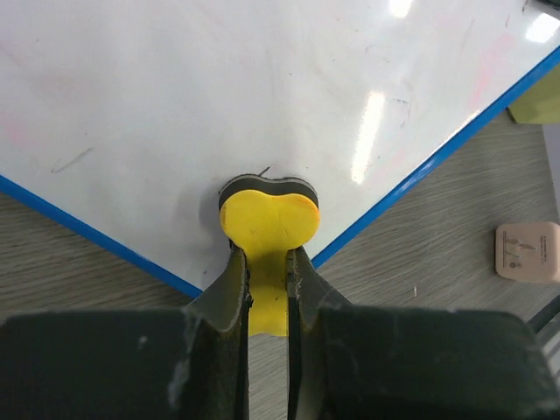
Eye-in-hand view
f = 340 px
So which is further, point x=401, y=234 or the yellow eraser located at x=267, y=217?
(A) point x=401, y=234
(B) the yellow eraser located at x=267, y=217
A
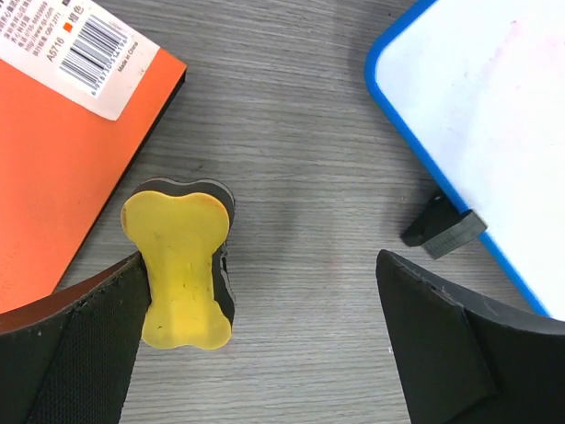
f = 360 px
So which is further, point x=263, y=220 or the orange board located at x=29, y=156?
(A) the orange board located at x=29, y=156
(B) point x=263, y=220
B
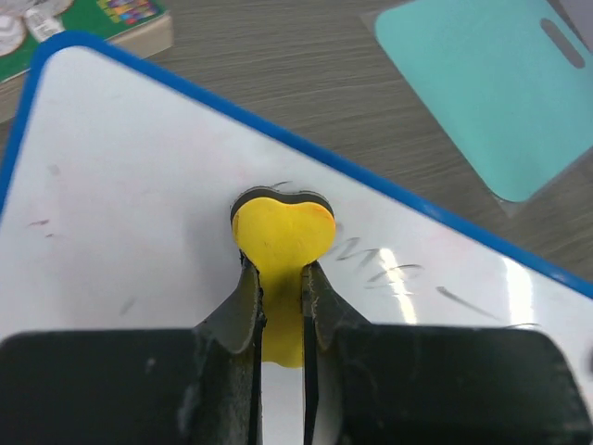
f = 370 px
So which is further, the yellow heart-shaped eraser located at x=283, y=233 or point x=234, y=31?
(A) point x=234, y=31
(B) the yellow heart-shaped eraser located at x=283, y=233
A
